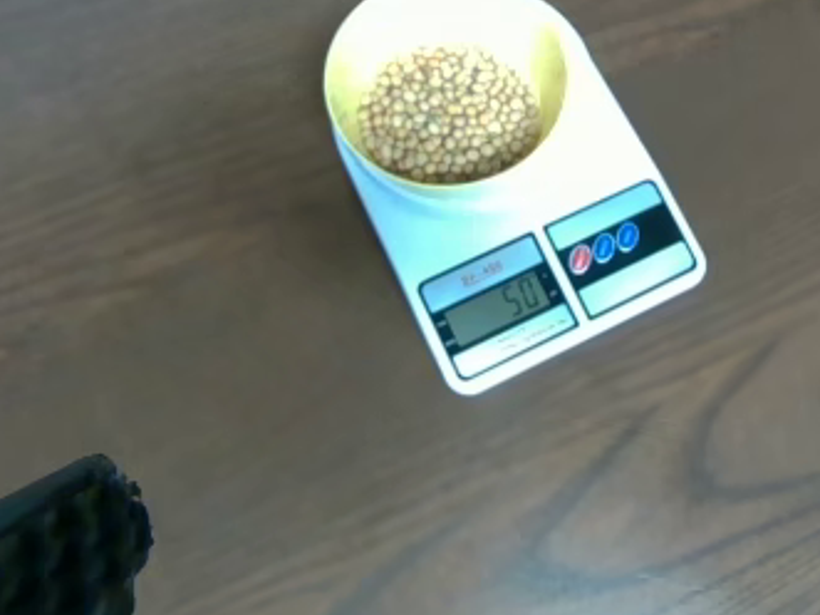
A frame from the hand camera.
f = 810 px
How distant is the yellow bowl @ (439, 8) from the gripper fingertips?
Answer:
355mm.
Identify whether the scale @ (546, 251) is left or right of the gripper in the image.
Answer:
Right.
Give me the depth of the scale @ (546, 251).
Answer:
424mm.
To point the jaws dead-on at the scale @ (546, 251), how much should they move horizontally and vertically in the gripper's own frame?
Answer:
10mm to the right, 124mm down.
